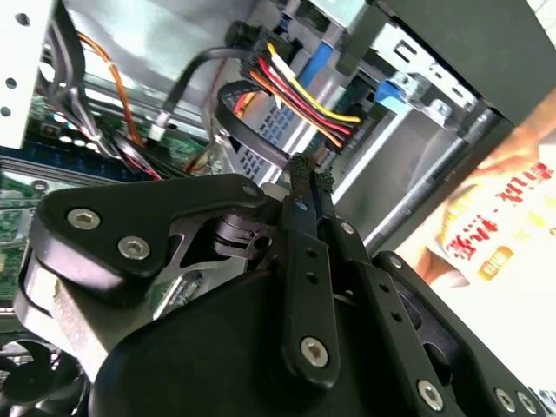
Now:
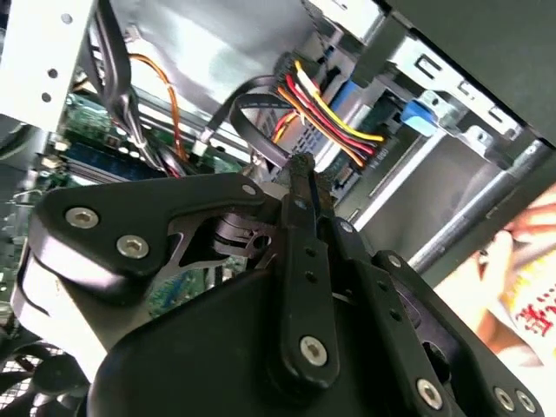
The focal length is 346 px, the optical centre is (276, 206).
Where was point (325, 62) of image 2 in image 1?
[283, 33]
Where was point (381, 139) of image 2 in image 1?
[358, 120]
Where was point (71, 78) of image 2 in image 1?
[33, 87]
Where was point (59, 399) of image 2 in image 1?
[38, 406]
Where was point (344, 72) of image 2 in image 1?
[308, 47]
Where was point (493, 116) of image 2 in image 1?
[456, 92]
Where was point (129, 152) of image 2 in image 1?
[72, 141]
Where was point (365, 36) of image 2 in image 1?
[350, 25]
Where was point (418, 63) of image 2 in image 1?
[396, 49]
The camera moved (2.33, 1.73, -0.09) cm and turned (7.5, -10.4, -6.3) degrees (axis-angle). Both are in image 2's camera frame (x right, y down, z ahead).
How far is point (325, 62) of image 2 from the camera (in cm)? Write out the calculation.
Match in image 1: (283, 33)
Lens distortion: small
Without the rotation = (283, 33) rotated by (-7.5, 10.4, 6.3) degrees = (361, 88)
Disparity in x = 361 - 325 = 36 px
Pixels from centre = 361 - 276 = 85 px
Depth = (focal length * move right - pixels from centre * move ahead) / disparity = (346 * 2.33 - 85 * (-0.09)) / 36 = (806.18 - (-7.65)) / 36 = 813.83 / 36 = 22.6 cm
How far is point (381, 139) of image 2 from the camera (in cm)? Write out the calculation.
Match in image 1: (358, 120)
Lens distortion: small
Without the rotation = (358, 120) rotated by (-7.5, 10.4, 6.3) degrees = (432, 176)
Disparity in x = 432 - 381 = 51 px
Pixels from centre = 432 - 276 = 156 px
Depth = (focal length * move right - pixels from centre * move ahead) / disparity = (346 * 2.33 - 156 * (-0.09)) / 51 = (806.18 - (-14.04)) / 51 = 820.22 / 51 = 16.1 cm
